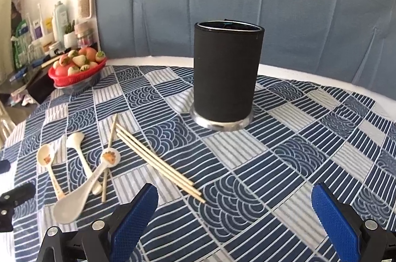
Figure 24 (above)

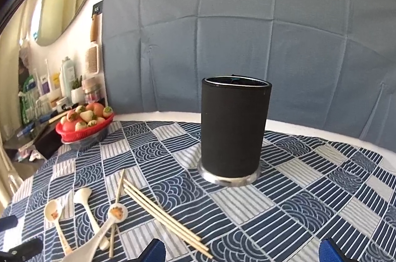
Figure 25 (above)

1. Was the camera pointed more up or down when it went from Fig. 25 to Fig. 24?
Down
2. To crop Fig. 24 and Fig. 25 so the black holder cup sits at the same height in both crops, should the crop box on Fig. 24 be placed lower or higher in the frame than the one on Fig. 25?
Higher
